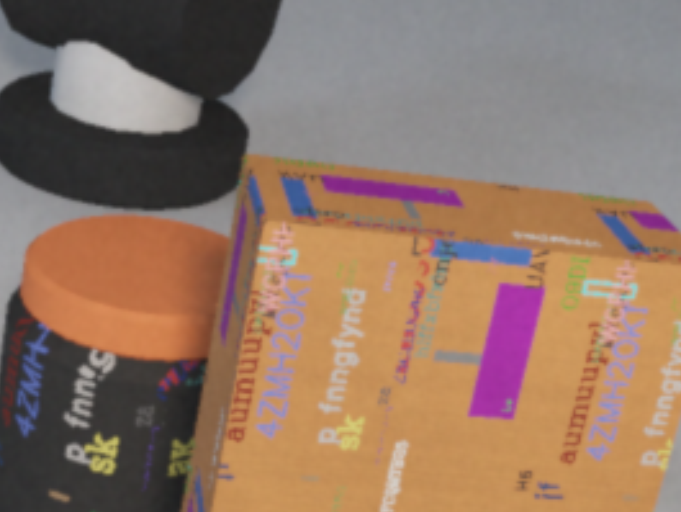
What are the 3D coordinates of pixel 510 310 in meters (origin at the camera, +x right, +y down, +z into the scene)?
(0.034, 0.011, 0.279)

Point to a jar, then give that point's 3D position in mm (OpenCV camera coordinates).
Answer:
(101, 400), at (-70, 42, 416)

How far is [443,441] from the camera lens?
0.289m

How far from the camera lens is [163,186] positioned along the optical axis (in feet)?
2.412

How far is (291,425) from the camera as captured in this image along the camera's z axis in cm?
28.2

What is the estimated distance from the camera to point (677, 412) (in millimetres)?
296

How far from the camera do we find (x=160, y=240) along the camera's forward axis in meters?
0.461

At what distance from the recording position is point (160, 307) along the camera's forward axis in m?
0.416

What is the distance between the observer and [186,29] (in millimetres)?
696

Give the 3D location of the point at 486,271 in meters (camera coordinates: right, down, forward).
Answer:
(0.029, 0.003, 0.275)

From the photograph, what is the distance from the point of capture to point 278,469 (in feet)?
0.936
